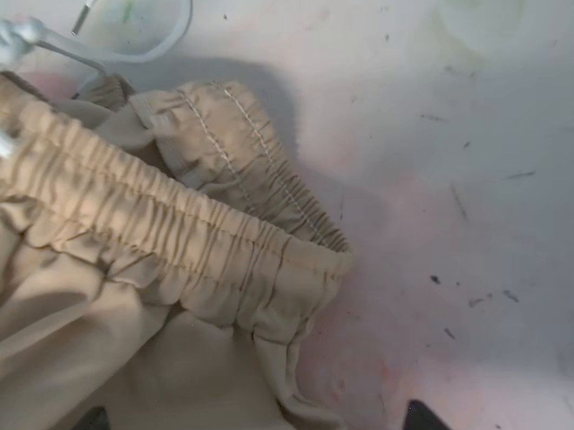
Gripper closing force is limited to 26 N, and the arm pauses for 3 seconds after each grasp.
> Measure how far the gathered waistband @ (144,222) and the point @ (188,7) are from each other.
Approx. 150 millimetres.
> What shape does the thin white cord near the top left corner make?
It makes a curved loop.
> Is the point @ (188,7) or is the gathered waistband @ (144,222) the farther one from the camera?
The point @ (188,7).
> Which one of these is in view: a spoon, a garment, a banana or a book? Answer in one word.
Garment
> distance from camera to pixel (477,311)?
Approx. 154 millimetres.
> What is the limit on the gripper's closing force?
The gripper's closing force is limited to 26 N.
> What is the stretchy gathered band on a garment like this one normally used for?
It holds the garment snugly in place around the wearer's body.
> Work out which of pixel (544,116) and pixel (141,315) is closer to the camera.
Pixel (141,315).
